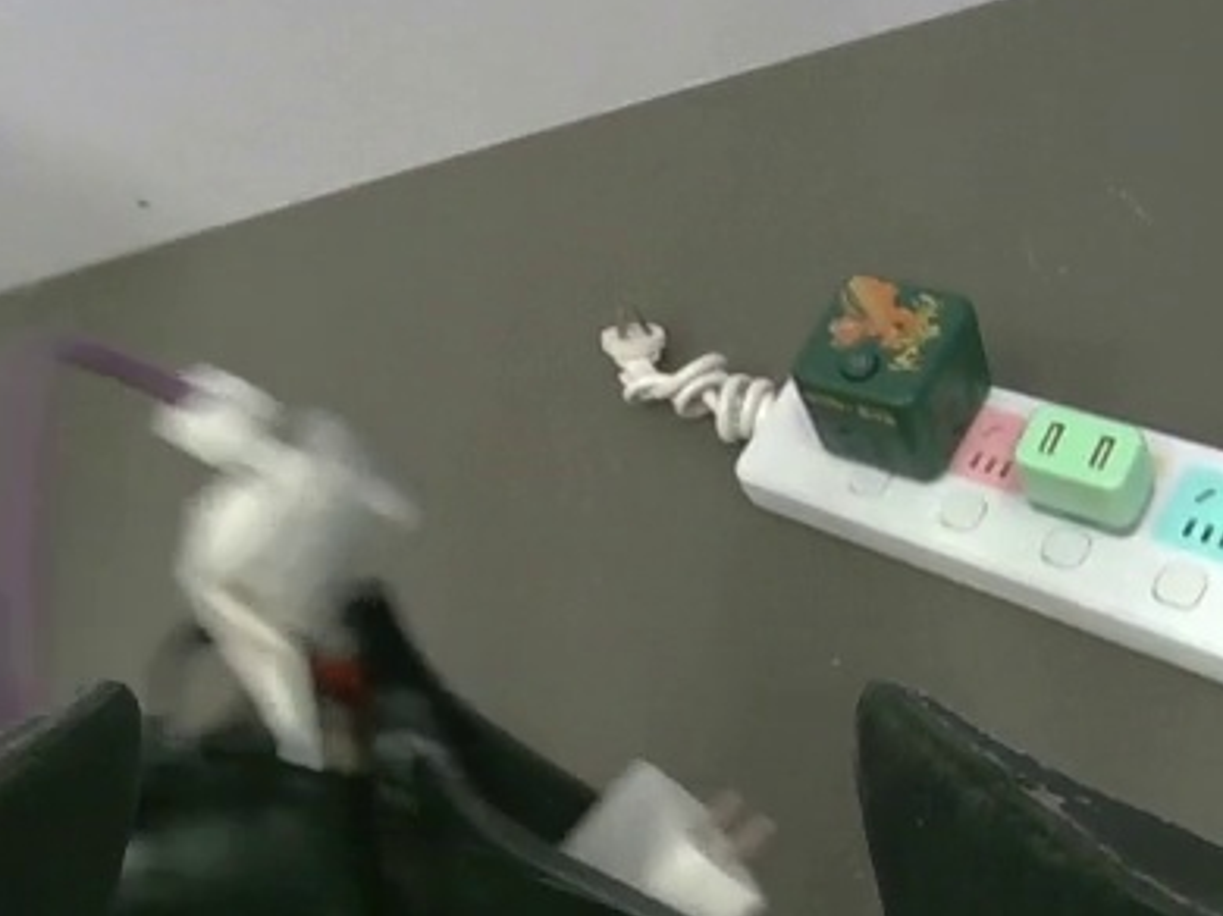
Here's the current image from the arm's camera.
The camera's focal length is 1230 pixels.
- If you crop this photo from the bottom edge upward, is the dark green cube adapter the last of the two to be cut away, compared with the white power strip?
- yes
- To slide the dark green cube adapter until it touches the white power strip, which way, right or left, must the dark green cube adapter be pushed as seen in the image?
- right
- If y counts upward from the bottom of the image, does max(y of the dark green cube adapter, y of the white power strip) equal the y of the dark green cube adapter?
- yes
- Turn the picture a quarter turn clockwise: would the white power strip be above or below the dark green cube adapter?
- below
